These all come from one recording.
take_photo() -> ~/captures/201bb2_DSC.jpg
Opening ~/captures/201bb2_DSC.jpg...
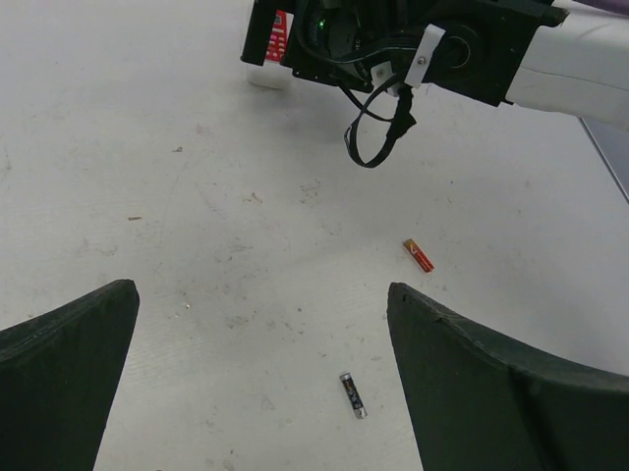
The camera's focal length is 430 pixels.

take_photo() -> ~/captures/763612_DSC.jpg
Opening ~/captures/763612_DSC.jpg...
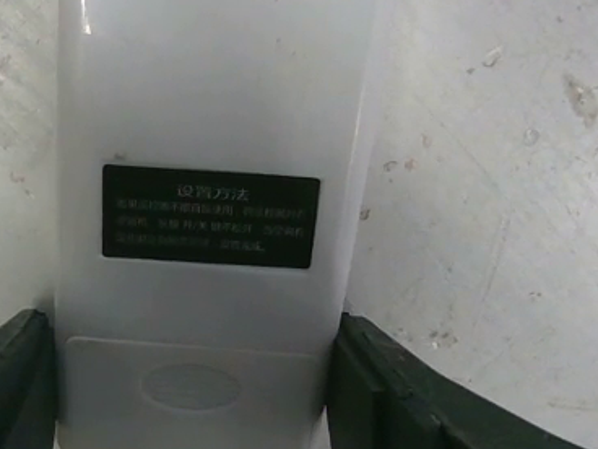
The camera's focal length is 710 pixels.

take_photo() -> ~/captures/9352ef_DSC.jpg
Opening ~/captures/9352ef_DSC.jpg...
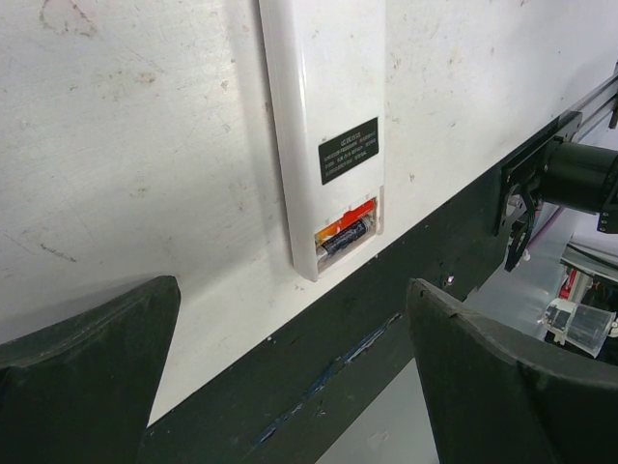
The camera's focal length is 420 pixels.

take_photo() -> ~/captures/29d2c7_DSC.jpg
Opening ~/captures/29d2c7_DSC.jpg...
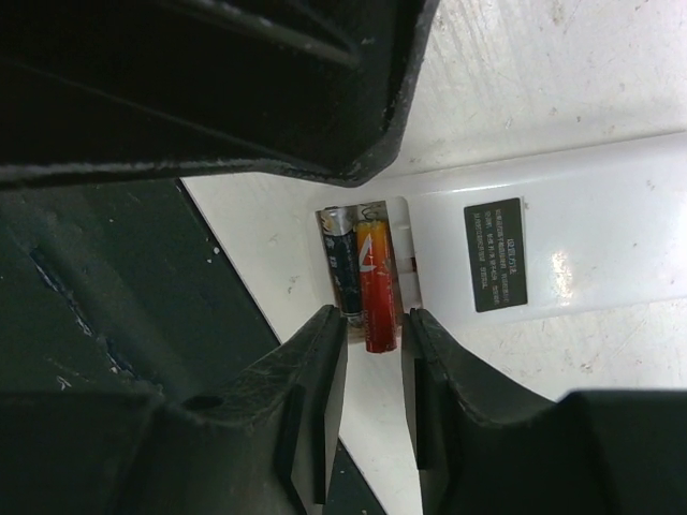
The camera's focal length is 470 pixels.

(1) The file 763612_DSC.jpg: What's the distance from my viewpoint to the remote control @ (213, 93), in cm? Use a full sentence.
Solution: From the lens, the remote control @ (213, 93) is about 11 cm away.
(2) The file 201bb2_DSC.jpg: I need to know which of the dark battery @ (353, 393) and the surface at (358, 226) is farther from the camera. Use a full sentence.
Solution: Of the dark battery @ (353, 393) and the surface at (358, 226), the one sitting further away is the surface at (358, 226).
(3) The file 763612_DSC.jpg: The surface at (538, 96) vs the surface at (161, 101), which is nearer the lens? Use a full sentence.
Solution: The nearer to the camera, of the surface at (538, 96) and the surface at (161, 101), is the surface at (161, 101).
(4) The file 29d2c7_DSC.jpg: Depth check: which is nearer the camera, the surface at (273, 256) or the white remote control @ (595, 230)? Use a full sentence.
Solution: Weighing the surface at (273, 256) against the white remote control @ (595, 230) for camera distance, the nearer is the white remote control @ (595, 230).
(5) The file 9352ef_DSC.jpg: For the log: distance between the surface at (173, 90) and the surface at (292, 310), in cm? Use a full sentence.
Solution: Measured point to point, the surface at (173, 90) and the surface at (292, 310) are 12 cm apart.
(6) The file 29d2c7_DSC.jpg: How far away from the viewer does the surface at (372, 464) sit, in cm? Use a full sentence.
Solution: The surface at (372, 464) is at a depth of 21 cm.
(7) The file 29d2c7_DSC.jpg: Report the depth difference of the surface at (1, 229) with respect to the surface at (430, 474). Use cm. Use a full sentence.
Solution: The difference in camera distance, the surface at (1, 229) minus the surface at (430, 474), is 8 cm.
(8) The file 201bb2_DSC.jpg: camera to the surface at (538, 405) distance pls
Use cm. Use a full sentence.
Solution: The surface at (538, 405) has a depth from the camera of 7 cm.
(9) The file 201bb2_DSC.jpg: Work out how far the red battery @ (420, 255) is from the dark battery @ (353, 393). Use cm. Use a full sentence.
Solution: Taking depth into account, the red battery @ (420, 255) and the dark battery @ (353, 393) are 18 cm apart.
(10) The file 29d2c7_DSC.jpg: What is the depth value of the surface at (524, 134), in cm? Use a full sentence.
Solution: The camera is separated from the surface at (524, 134) by 14 cm.
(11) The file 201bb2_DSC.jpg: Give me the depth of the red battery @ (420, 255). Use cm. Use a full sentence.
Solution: The camera depth at the red battery @ (420, 255) is 50 cm.
